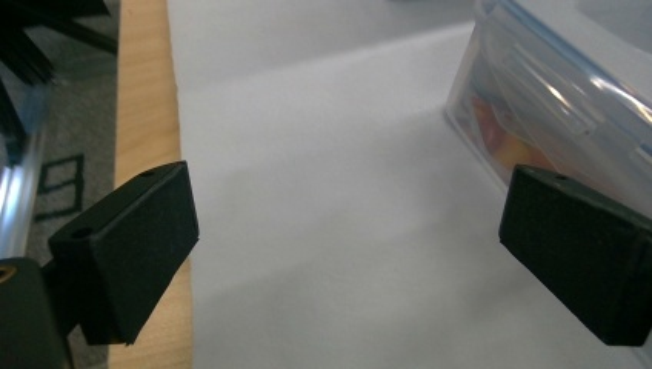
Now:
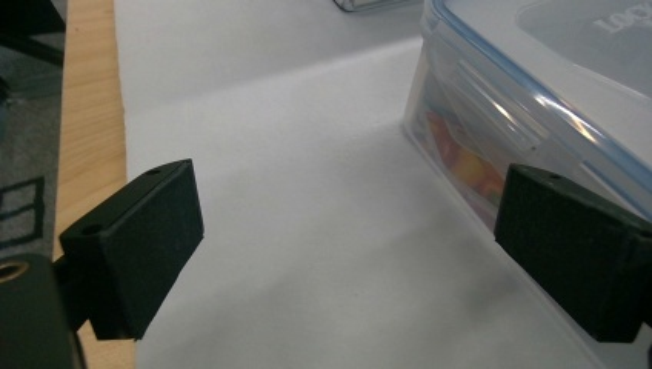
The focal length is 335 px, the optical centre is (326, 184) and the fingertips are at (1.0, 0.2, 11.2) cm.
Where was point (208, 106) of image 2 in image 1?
[254, 87]
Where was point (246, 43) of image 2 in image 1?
[293, 27]
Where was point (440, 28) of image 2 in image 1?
[496, 12]
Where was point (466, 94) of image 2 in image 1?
[519, 78]
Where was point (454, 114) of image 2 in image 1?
[502, 99]
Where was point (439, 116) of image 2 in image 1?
[485, 101]
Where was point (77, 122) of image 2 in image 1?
[132, 98]
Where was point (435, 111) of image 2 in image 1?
[482, 96]
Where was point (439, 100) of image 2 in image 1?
[487, 85]
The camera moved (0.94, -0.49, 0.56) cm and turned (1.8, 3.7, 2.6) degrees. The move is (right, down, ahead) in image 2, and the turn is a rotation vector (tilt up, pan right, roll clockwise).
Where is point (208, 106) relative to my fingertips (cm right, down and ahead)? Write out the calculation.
Match in image 1: (254, 87)
Lens distortion: small
With the camera's turn undone = (254, 87) rotated by (-1.8, -3.7, -2.6) degrees = (228, 101)
Disparity in x = 228 − 208 = 20 px
Pixels from centre = 228 − 326 = -98 px
Depth = (focal length × move right − pixels from centre × move ahead) / disparity = (335 × 0.94 − (-98) × 0.56) / 20 = (314.9 − (-54.88)) / 20 = 369.78 / 20 = 18.5 cm
Right of the camera = (x − centre x) × depth / focal length = (208 − 326) × 18.5 / 335 = -6.5 cm
Down from the camera = (y − centre y) × depth / focal length = (106 − 184) × 18.5 / 335 = -4.3 cm
From the fingertips = (right, down, depth) − fingertips = (-6.5, -4.3, 18.5) − (1.0, 0.2, 11.2) = (-7.5, -4.5, 7.3) cm
Between the fingers? no
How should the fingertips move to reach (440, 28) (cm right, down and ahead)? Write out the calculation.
Match in image 1: (496, 12)
Lens distortion: small
With the camera's turn undone = (496, 12) rotated by (-1.8, -3.7, -2.6) degrees = (460, 23)
Disparity in x = 460 − 440 = 20 px
Pixels from centre = 460 − 326 = 134 px
Depth = (focal length × move right − pixels from centre × move ahead) / disparity = (335 × 0.94 − 134 × 0.56) / 20 = (314.9 − 75.04) / 20 = 239.86 / 20 = 12.0 cm
Right of the camera = (x − centre x) × depth / focal length = (440 − 326) × 12.0 / 335 = 4.1 cm
Down from the camera = (y − centre y) × depth / focal length = (28 − 184) × 12.0 / 335 = -5.6 cm
From the fingertips = (right, down, depth) − fingertips = (4.1, -5.6, 12.0) − (1.0, 0.2, 11.2) = (3.1, -5.8, 0.8) cm
Between the fingers? no
